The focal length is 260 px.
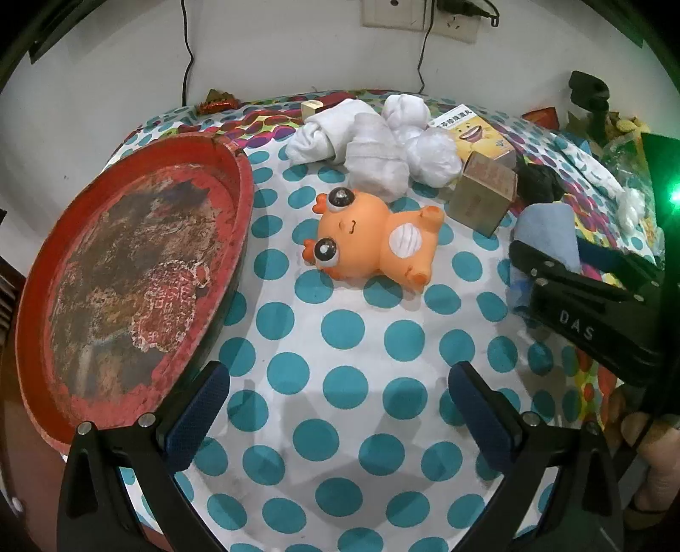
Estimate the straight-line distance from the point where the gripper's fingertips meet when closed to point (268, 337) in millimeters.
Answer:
48

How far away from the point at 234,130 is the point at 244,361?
0.953 feet

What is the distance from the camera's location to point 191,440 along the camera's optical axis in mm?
68

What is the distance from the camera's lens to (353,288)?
0.167 metres

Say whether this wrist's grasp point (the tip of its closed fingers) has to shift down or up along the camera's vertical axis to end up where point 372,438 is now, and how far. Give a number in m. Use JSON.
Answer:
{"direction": "down", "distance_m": 0.047}

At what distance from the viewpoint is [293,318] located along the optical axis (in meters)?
0.158

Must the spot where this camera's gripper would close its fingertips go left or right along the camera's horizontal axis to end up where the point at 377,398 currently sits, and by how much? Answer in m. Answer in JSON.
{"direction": "right", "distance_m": 0.021}

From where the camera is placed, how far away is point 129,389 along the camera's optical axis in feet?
0.435

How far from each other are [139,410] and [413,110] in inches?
12.60

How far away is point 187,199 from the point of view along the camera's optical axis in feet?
0.708

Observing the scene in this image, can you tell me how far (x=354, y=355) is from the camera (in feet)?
0.482

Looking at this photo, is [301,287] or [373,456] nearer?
[373,456]

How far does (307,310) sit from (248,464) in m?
0.102

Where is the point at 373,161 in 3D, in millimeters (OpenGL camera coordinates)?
(25, 92, -173)

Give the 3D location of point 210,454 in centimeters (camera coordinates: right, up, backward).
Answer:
(-7.6, -9.9, -11.8)

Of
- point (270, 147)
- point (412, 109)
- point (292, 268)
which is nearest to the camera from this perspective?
point (292, 268)

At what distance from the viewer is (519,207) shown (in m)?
0.203

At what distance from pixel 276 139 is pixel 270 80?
17.1 cm

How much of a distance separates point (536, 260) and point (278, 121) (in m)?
0.300

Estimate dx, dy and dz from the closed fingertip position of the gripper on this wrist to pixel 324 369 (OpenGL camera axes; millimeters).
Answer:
(-8, -11, -13)

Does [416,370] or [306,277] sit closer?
[416,370]

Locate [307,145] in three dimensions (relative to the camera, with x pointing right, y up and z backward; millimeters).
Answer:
(-26, 118, -192)

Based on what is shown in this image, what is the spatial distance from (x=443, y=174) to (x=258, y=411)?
209 millimetres

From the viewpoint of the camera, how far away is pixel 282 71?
0.289 metres

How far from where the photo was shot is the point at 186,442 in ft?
0.213

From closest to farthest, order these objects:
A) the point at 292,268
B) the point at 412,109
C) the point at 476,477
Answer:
the point at 476,477
the point at 292,268
the point at 412,109

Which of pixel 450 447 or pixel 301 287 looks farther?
pixel 301 287
